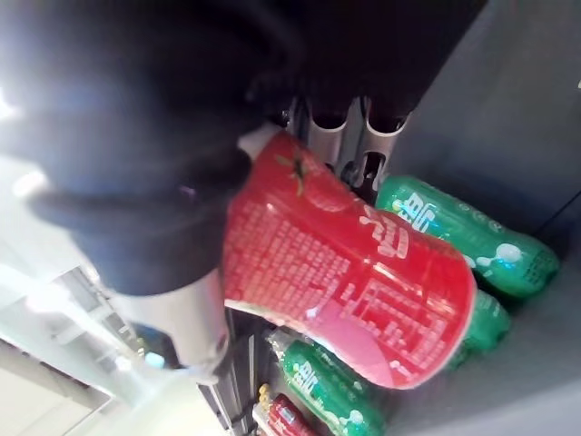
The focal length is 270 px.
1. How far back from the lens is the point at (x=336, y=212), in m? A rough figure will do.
roughly 0.08 m
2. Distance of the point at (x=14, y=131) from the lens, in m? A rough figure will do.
roughly 0.04 m
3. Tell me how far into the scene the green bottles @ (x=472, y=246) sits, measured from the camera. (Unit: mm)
roughly 204 mm
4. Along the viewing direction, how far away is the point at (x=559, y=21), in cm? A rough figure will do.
roughly 16 cm
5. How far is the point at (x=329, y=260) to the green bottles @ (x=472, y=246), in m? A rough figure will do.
roughly 0.18 m
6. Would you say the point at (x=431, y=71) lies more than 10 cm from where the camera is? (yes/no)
no
